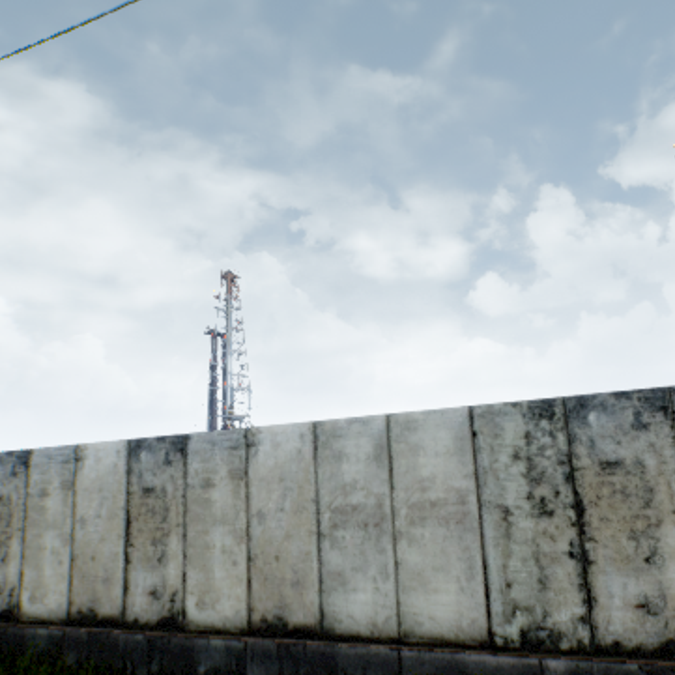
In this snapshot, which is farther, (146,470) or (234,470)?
(146,470)

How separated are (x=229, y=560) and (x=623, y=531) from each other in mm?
5733

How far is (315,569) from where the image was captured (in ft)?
28.4

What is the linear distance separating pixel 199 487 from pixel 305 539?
2112 millimetres

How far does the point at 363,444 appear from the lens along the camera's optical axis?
8.53m

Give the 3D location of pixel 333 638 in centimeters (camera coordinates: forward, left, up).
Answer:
(835, -2, -409)

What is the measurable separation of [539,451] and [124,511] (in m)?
7.03

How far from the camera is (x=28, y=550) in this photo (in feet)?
38.2

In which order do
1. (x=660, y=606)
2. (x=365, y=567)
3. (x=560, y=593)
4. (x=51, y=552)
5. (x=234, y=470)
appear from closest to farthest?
(x=660, y=606) < (x=560, y=593) < (x=365, y=567) < (x=234, y=470) < (x=51, y=552)

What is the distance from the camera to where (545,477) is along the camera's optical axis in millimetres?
7174

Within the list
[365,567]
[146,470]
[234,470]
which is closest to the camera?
[365,567]

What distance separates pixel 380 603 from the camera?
8.07 meters

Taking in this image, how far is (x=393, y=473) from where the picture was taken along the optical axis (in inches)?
324

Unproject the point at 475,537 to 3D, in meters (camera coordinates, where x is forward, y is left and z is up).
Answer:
(7.52, -1.80, -2.55)

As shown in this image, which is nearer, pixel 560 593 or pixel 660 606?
pixel 660 606

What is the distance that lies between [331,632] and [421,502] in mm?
2214

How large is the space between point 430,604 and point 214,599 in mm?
3512

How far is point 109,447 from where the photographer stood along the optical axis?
1104 centimetres

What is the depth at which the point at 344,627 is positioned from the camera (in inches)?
326

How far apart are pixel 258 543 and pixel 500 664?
382cm

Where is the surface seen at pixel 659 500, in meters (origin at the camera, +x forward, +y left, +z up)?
(6.47, -3.72, -1.88)

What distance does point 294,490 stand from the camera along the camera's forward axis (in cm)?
901

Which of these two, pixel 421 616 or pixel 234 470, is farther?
pixel 234 470
